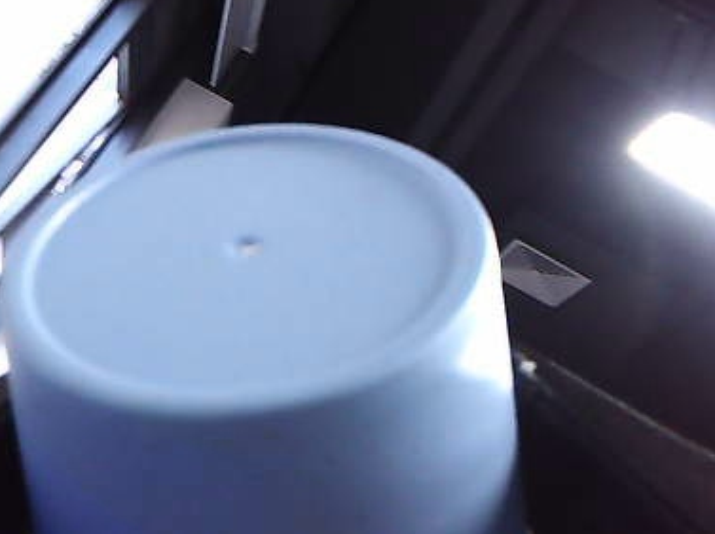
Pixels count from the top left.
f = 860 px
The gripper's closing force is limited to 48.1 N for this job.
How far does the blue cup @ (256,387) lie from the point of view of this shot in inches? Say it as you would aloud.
Three inches.
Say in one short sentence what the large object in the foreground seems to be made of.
It seems to be made of smooth plastic.
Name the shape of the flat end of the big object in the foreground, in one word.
Round
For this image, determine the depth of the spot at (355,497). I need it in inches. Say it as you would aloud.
Three inches.
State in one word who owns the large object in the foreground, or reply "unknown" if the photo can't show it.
Unknown
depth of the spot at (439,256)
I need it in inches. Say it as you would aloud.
Four inches.
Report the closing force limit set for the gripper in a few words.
48.1 N
